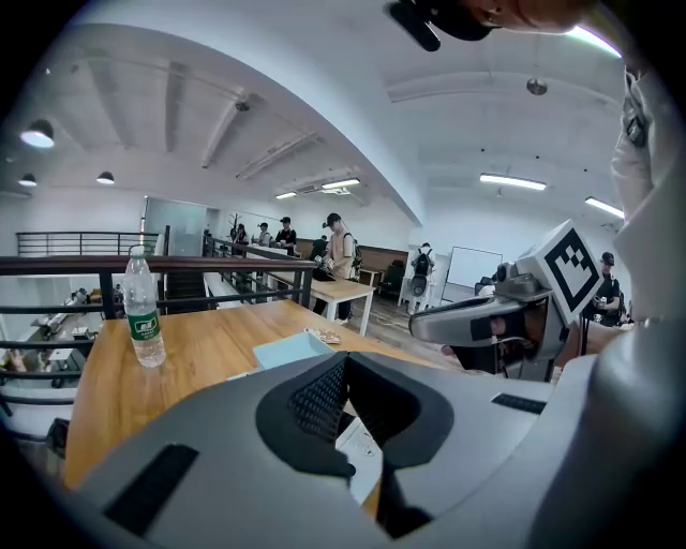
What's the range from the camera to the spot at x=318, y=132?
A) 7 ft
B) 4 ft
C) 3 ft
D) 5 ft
B
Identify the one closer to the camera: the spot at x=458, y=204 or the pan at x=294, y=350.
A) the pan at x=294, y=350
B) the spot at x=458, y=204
A
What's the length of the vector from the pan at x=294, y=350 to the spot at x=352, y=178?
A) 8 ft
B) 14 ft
B
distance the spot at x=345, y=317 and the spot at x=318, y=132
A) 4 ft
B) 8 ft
B
